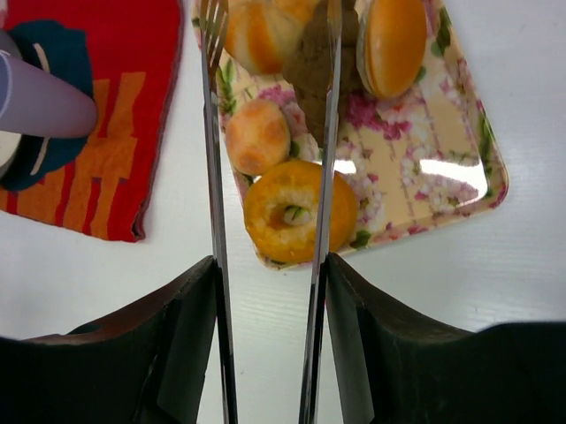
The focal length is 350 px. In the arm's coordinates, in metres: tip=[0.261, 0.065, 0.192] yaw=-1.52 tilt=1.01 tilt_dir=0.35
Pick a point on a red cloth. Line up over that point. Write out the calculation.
Red cloth: pixel (97, 196)
Going straight down, the gripper lands at: (359, 248)
Gap right in the image: about -0.312 m
Gap up in the image: about 0.062 m
Image right, in the arm's axes = (cos(yaw), sin(yaw)) = (cos(-1.52), sin(-1.52)) = (0.051, -0.999)
Image up, in the arm's axes = (-sin(yaw), cos(yaw)) = (0.999, 0.051)
Move = gap right * image right + gap up * image up = -0.312 * (0.051, -0.999) + 0.062 * (0.999, 0.051) = (0.046, 0.315) m
Target = tip + move = (0.261, 0.065) + (0.046, 0.315) = (0.307, 0.380) m
Length of the move = sqrt(0.046^2 + 0.315^2) = 0.318 m
Lined up before moving (within 0.02 m)? 0.318 >= 0.02, so no
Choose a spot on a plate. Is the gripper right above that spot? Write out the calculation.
Plate: pixel (419, 159)
Going straight down, the gripper lands at: (359, 248)
Gap right in the image: about 0.049 m
Gap up in the image: about 0.070 m
Image right, in the arm's axes = (cos(yaw), sin(yaw)) = (cos(-1.52), sin(-1.52)) = (0.051, -0.999)
Image up, in the arm's axes = (-sin(yaw), cos(yaw)) = (0.999, 0.051)
Move = gap right * image right + gap up * image up = 0.049 * (0.051, -0.999) + 0.070 * (0.999, 0.051) = (0.072, -0.045) m
Target = tip + move = (0.261, 0.065) + (0.072, -0.045) = (0.333, 0.020) m
Length of the move = sqrt(0.072^2 + (-0.045)^2) = 0.085 m
Lined up (within 0.02 m)? 0.085 >= 0.02, so no
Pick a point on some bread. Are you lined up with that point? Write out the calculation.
Bread: pixel (392, 39)
Going straight down, the gripper lands at: (359, 248)
Gap right in the image: about 0.038 m
Gap up in the image: about 0.144 m
Image right, in the arm's axes = (cos(yaw), sin(yaw)) = (cos(-1.52), sin(-1.52)) = (0.051, -0.999)
Image up, in the arm's axes = (-sin(yaw), cos(yaw)) = (0.999, 0.051)
Move = gap right * image right + gap up * image up = 0.038 * (0.051, -0.999) + 0.144 * (0.999, 0.051) = (0.146, -0.031) m
Target = tip + move = (0.261, 0.065) + (0.146, -0.031) = (0.407, 0.034) m
Length of the move = sqrt(0.146^2 + (-0.031)^2) = 0.149 m
Lined up (within 0.02 m)? 0.149 >= 0.02, so no
